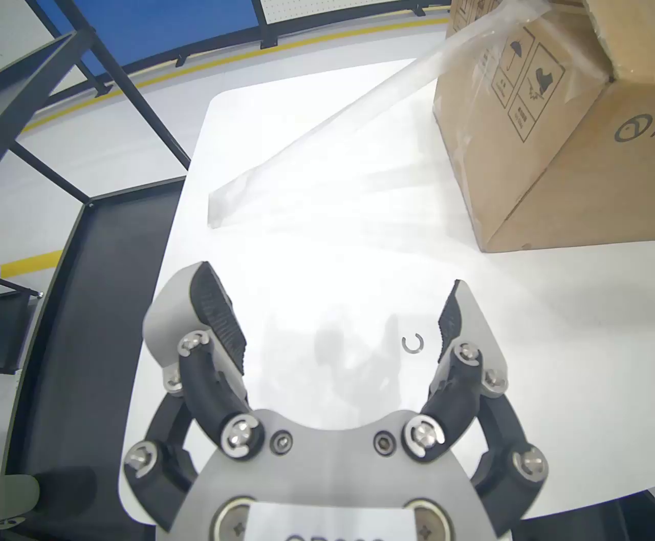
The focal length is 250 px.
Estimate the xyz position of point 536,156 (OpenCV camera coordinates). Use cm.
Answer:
(13.5, -7.7, 15.6)

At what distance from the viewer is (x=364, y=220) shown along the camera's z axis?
10.79 inches

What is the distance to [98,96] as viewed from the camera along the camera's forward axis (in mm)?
1779

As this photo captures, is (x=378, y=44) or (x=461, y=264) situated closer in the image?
(x=461, y=264)

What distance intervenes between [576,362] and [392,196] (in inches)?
9.05

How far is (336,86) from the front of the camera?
0.391 meters

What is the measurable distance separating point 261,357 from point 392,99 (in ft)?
0.796

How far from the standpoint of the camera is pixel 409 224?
10.40 inches

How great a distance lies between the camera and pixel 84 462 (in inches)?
14.65

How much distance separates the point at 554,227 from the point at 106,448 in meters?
0.703

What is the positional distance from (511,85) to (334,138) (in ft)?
0.465

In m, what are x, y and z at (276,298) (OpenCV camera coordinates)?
(-0.058, 0.028, 0.243)

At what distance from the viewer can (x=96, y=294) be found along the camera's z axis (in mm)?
540

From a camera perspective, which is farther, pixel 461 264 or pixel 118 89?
pixel 118 89

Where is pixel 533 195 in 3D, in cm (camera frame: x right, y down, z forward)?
(14.5, -5.5, 17.1)

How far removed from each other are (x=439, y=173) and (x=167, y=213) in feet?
2.118

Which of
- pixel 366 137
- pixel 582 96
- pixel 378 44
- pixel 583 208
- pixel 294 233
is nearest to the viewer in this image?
pixel 582 96

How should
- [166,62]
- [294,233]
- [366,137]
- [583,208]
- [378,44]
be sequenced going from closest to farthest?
[583,208] → [294,233] → [366,137] → [378,44] → [166,62]

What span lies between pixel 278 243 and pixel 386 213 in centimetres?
12.5

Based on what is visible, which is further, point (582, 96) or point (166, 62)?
point (166, 62)

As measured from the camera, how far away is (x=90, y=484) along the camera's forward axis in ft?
1.148

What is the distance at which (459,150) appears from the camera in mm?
272

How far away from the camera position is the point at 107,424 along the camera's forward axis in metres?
0.403
